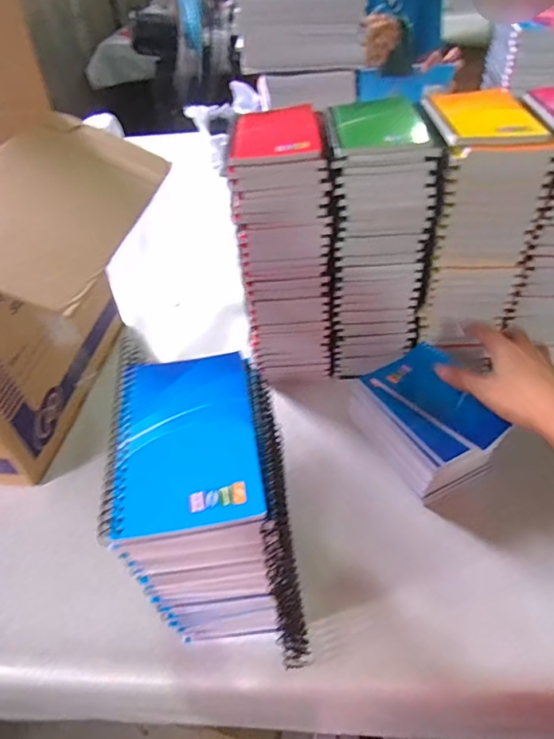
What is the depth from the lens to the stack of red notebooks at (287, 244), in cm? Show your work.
Opposite edges: (270, 110), (308, 379)
Physical span parallel to the image plane: about 30.1 cm
Span in the image = sqrt((308 - 270)^2 + (379 - 110)^2) = 272 px
Focal length: about 490 px
Distance = focal length * physical span / span in the image = 490 * 30.1 / 272 = 54.2 cm
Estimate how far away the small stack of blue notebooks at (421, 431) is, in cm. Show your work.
Opposite edges: (380, 368), (475, 476)
Physical span parallel to the image plane: about 14.7 cm
Span in the image = sqrt((475 - 380)^2 + (476 - 368)^2) = 144 px
Distance = focal length * physical span / span in the image = 490 * 14.7 / 144 = 50.0 cm
